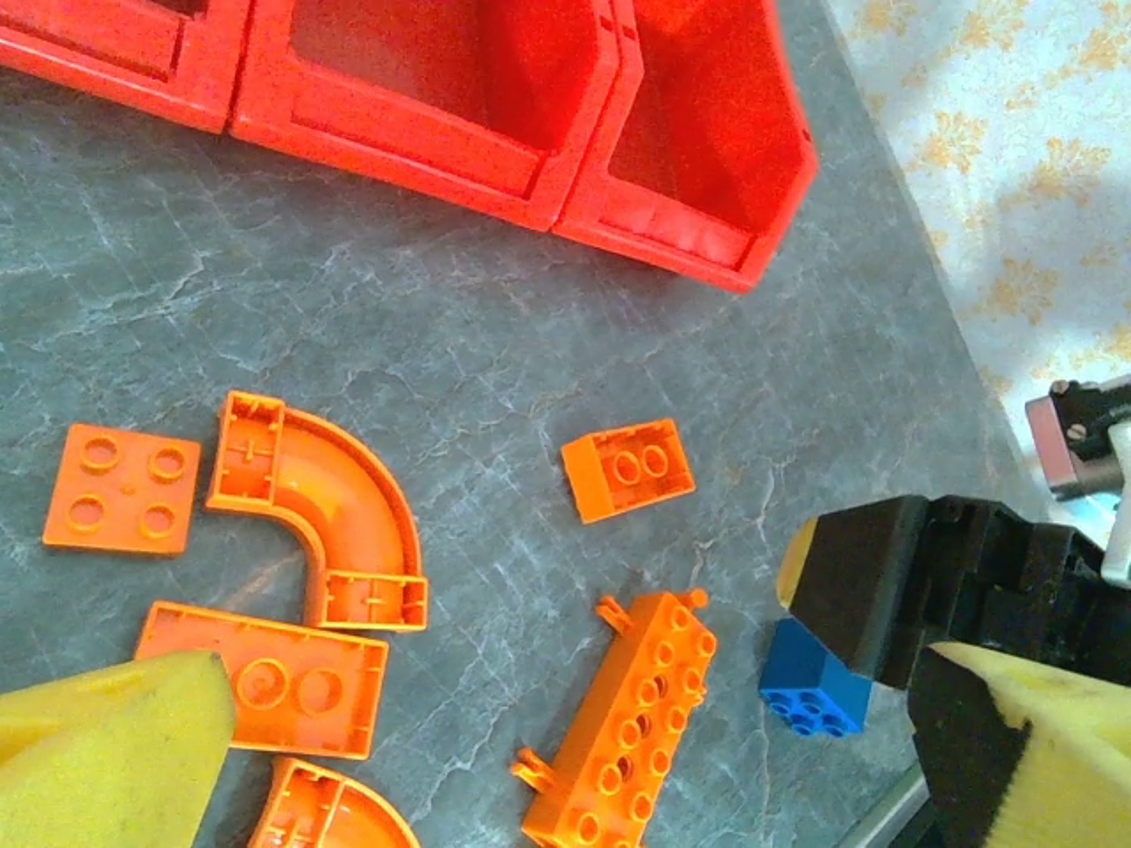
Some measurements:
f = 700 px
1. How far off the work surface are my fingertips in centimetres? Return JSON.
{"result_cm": 13.6}
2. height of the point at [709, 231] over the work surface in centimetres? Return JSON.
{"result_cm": 4.2}
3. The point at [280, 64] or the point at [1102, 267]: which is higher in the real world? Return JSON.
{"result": "point at [1102, 267]"}
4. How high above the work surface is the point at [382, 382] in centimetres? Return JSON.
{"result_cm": 0.0}
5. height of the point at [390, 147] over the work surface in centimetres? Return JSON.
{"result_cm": 3.5}
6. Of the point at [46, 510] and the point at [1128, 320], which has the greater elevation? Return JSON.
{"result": "point at [1128, 320]"}
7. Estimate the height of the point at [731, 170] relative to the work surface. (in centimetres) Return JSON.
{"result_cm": 4.0}
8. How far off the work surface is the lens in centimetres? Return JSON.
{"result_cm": 21.7}
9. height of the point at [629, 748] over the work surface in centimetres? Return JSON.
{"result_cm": 2.2}
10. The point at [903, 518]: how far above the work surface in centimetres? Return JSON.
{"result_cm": 10.4}
